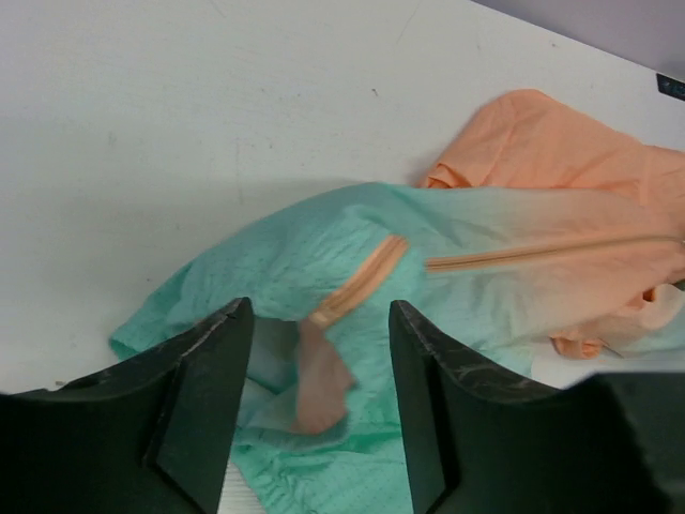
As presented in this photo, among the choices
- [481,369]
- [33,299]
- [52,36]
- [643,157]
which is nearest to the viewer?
[481,369]

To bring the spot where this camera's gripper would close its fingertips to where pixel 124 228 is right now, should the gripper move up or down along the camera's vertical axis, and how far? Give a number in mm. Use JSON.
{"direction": "up", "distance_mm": 45}

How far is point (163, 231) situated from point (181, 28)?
20.5 centimetres

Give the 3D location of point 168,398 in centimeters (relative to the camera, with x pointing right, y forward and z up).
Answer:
(-3.2, 8.0, -2.6)

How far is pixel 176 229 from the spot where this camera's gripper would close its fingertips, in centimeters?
26.5

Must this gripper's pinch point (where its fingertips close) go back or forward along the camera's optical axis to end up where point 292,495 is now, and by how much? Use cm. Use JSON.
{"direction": "forward", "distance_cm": 18.4}

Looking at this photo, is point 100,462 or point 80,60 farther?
point 80,60

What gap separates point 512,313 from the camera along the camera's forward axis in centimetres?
40.3

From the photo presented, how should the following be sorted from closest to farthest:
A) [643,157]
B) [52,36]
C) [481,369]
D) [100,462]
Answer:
[100,462], [481,369], [52,36], [643,157]

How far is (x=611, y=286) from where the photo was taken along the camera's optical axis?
43.0 centimetres

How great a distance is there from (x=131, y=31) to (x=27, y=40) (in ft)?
0.276

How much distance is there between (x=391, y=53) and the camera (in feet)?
1.593

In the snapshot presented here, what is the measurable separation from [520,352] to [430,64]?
0.345m

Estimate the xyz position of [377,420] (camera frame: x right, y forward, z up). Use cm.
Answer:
(3.5, 34.7, -13.2)

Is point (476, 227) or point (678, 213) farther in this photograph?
point (678, 213)

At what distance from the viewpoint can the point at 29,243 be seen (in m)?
0.334

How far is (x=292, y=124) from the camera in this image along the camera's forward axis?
0.428 m

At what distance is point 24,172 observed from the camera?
0.341 metres

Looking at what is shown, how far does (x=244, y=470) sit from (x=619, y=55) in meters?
0.751

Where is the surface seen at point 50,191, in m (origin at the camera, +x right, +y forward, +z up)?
(-0.236, 0.345, 0.058)

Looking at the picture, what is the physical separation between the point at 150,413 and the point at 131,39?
42.5 centimetres

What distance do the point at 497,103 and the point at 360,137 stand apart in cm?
18.8

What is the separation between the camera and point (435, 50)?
50.8 cm

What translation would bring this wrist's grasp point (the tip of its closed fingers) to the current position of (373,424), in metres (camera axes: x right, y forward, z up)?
(0.037, 0.198, -0.119)

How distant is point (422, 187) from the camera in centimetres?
40.5

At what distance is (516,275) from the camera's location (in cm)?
41.6

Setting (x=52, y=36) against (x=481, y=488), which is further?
(x=52, y=36)
